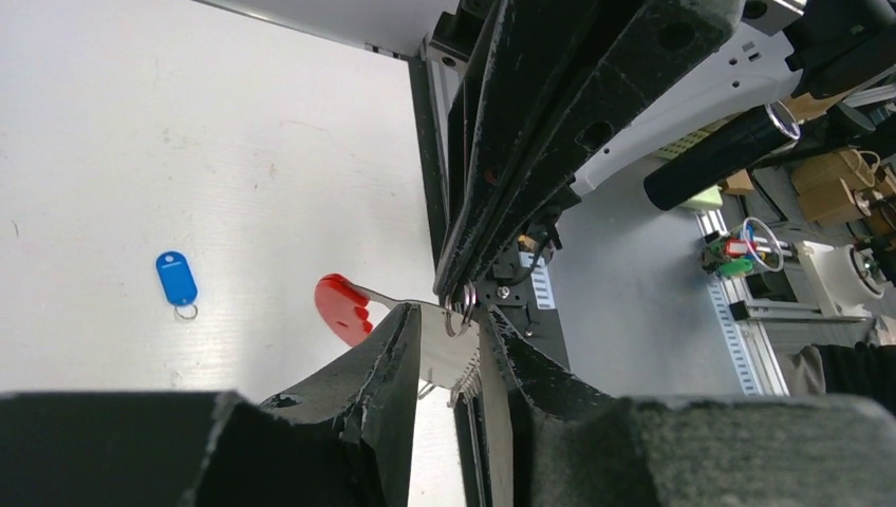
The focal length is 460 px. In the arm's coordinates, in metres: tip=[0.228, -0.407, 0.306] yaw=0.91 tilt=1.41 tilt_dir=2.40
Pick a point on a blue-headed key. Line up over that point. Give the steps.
Blue-headed key: at (176, 277)
Where the gripper would land: (289, 431)
Error right in the picture ≈ -0.110 m
Error up in the picture ≈ 0.109 m
Picture right, in the arm's axes = (cos(yaw), sin(yaw)) = (cos(0.91), sin(0.91)) = (0.614, 0.790)
Picture up, in the arm's axes = (-sin(yaw), cos(yaw)) = (-0.790, 0.614)
Move = error right × picture right + error up × picture up = -0.110 × (0.614, 0.790) + 0.109 × (-0.790, 0.614) = (-0.154, -0.020) m
New position = tip + move = (0.228, -0.407) + (-0.154, -0.020) = (0.074, -0.427) m
Length of the move = √((-0.154)² + (-0.020)²) = 0.155 m
Lined up already (within 0.02 m)? 0.155 ≥ 0.02, so no
